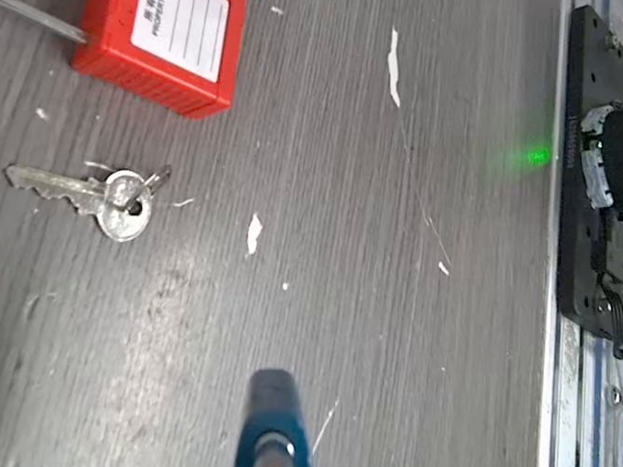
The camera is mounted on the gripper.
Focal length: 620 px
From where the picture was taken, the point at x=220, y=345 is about 8.1 in away.
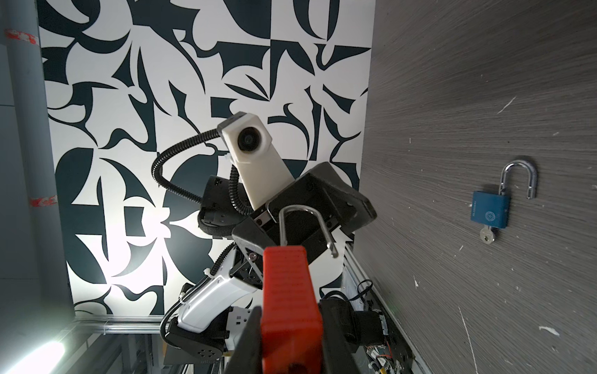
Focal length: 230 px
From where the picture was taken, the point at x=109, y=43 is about 25.3 in away.
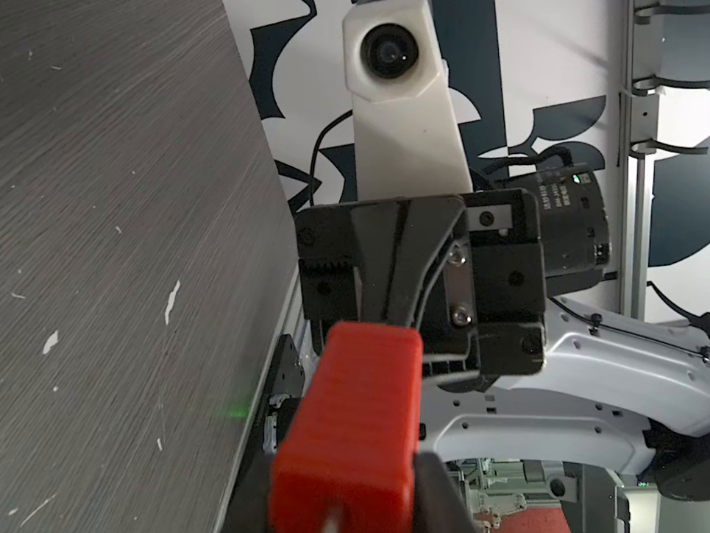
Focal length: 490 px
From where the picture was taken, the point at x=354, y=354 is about 3.7 in away.
